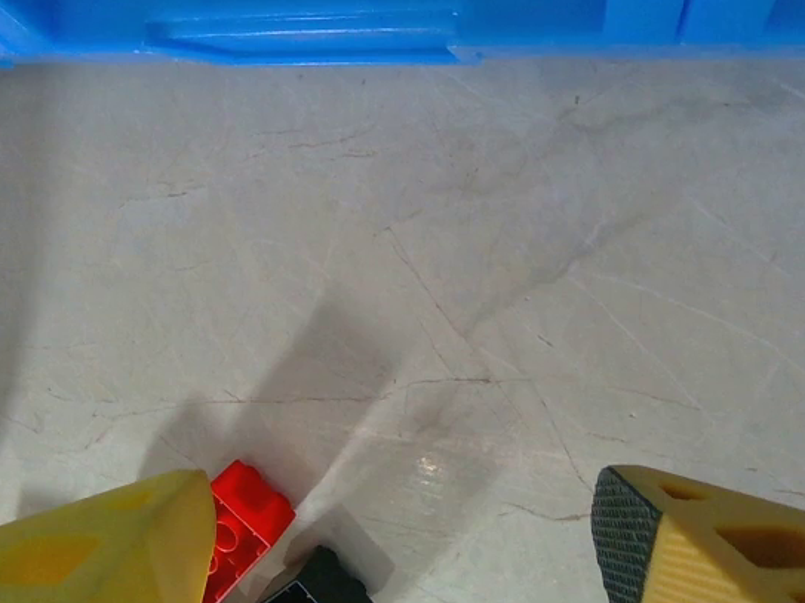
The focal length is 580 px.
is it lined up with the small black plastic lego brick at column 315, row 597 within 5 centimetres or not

no

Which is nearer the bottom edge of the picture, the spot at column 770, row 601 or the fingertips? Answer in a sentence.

The spot at column 770, row 601 is closer to the bottom edge than the fingertips.

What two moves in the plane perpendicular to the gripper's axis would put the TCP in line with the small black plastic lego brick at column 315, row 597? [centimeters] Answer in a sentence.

The gripper should go 3.0 centimetres to the left and 11.6 centimetres down.

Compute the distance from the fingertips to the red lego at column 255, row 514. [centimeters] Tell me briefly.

Close to 13.6 centimetres.

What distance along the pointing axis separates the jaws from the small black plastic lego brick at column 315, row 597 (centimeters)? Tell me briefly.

Approx. 6.5 centimetres.

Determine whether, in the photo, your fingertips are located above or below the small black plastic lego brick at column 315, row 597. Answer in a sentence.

The fingertips appear above the small black plastic lego brick at column 315, row 597 in the photo.

